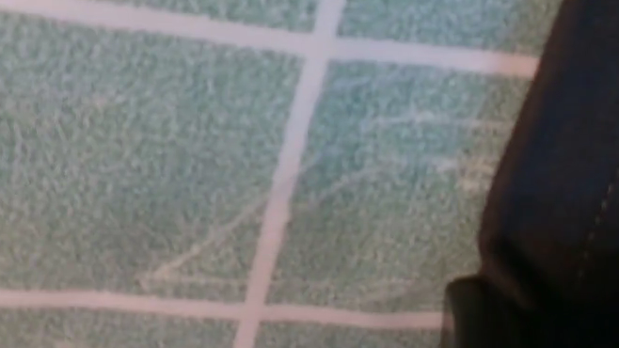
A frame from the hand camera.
Operator: What distance separates pixel (494, 109) from the camera? A rough figure will do. Tell me briefly.
Robot: From the lens, pixel (494, 109) is about 0.10 meters away.
Operator: Say the depth of pixel (479, 17). A rough figure will do. Tell me briefly.
Robot: The distance from the camera to pixel (479, 17) is 0.09 meters.
Operator: How far away does pixel (185, 317) sit from the point where this was shot? A rough figure will do. Tell me briefly.
Robot: The z-distance from the camera to pixel (185, 317) is 0.11 meters.
Operator: distance from camera to pixel (103, 107)? A rough figure will do. Tell me briefly.
Robot: In this image, the depth of pixel (103, 107) is roughly 0.09 meters.
Operator: Measure pixel (297, 268) to pixel (103, 107), straight line. A rough figure will do. Tell me briefly.
Robot: Taking depth into account, pixel (297, 268) and pixel (103, 107) are 0.03 meters apart.
